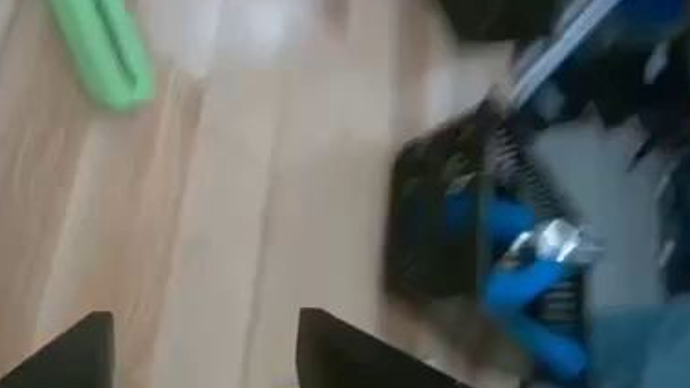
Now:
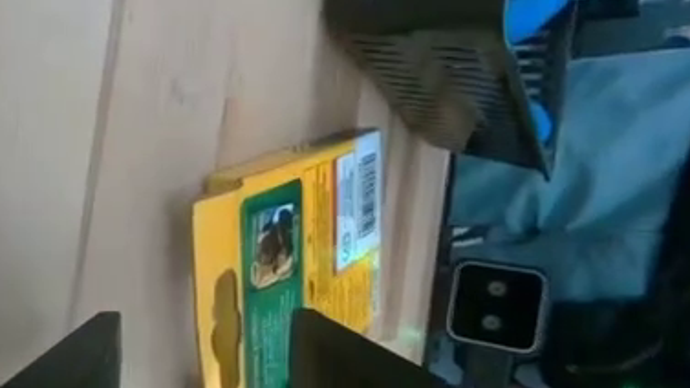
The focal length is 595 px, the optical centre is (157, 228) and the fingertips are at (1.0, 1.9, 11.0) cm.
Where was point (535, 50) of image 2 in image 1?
[566, 296]
